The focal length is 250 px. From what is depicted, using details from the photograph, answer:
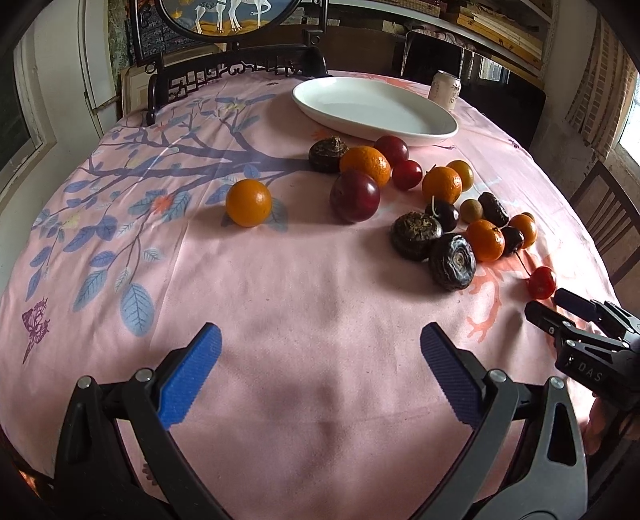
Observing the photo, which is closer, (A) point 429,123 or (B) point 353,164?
(B) point 353,164

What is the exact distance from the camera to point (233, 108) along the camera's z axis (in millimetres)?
327

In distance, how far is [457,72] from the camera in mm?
1727

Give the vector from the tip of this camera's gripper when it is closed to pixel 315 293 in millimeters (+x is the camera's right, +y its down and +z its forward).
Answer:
(-3, -9, 26)

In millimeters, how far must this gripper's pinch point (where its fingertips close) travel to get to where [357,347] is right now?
30

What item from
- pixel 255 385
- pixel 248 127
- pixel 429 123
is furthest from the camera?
pixel 429 123

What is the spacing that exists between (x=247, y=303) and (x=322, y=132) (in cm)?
23.2

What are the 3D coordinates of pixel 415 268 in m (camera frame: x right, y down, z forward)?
(0.070, 0.011, 0.173)

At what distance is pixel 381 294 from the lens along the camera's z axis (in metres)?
0.158

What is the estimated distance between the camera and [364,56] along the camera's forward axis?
881mm

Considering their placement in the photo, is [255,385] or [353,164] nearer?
[255,385]

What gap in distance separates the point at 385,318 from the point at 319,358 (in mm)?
49

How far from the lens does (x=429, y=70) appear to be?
6.879 ft

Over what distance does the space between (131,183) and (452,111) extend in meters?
0.610

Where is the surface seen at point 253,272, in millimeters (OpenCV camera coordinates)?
(-45, 13, 162)

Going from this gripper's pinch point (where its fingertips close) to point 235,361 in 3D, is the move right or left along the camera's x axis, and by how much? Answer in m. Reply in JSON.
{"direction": "left", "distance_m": 0.048}

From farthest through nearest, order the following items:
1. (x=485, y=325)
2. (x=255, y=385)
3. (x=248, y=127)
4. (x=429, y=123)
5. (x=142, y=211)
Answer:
(x=429, y=123)
(x=248, y=127)
(x=142, y=211)
(x=485, y=325)
(x=255, y=385)

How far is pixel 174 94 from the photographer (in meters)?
0.358

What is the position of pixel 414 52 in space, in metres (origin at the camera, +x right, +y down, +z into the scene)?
(1.260, -2.686, 2.280)

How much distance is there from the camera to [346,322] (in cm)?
14.5

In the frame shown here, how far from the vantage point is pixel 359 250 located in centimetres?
18.0

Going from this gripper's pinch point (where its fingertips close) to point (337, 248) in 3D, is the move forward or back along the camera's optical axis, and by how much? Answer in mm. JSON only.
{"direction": "forward", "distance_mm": 49}

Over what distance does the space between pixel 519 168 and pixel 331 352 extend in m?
0.442

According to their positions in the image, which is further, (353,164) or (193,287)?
(353,164)

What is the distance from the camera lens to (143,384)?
57 millimetres

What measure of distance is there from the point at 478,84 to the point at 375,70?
170.8cm

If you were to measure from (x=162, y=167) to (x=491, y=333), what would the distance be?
1.193ft
